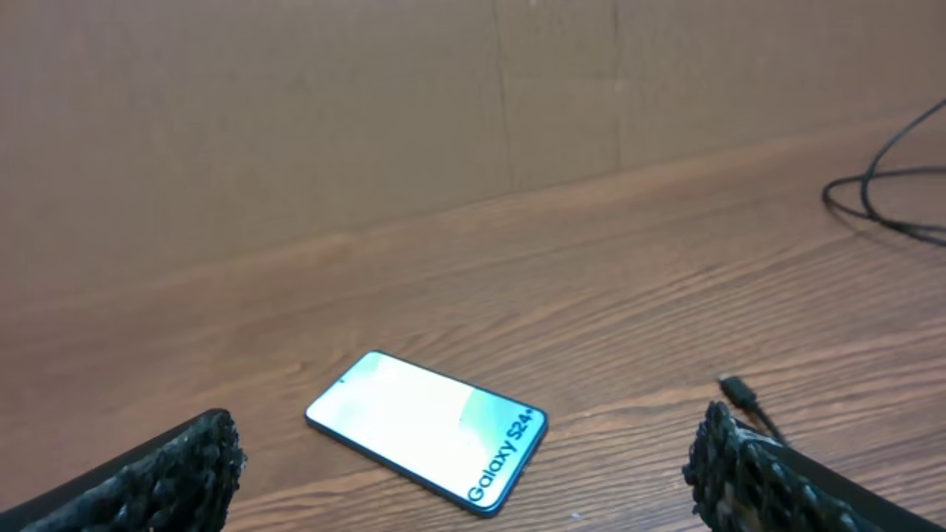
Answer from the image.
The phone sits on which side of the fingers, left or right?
Left
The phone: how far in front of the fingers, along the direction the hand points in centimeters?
~16 centimeters
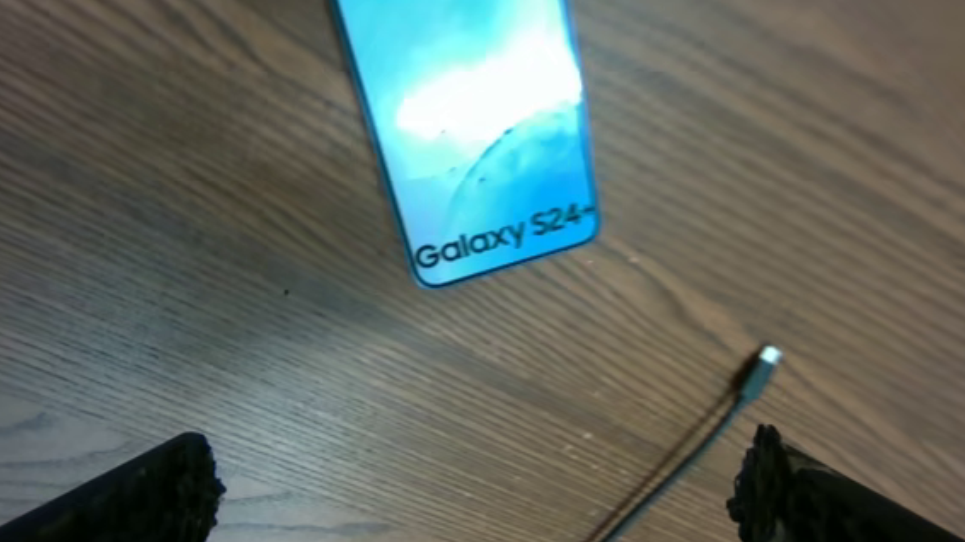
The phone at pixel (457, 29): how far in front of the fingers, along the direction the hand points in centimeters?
~13 centimeters
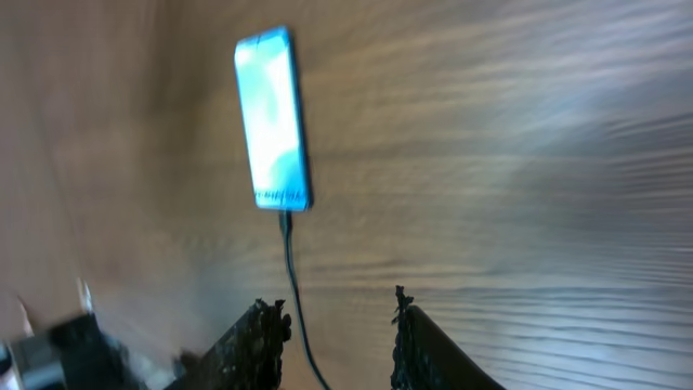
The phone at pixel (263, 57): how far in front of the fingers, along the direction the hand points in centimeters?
~26 centimeters
